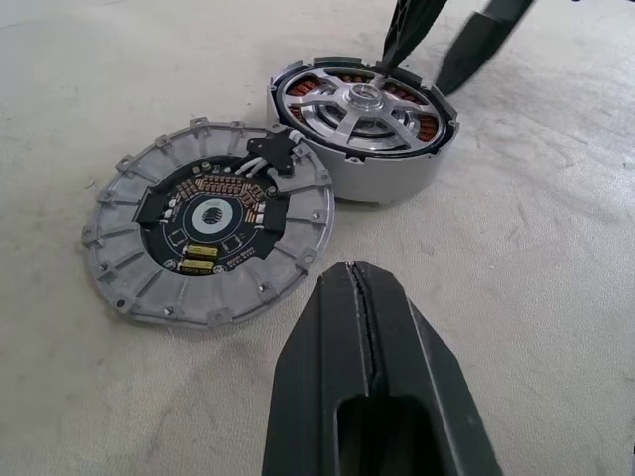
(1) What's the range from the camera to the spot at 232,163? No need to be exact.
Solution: Close to 0.16 metres.
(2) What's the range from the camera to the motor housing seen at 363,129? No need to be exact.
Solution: Close to 0.17 metres.
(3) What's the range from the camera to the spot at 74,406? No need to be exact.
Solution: Close to 0.11 metres.
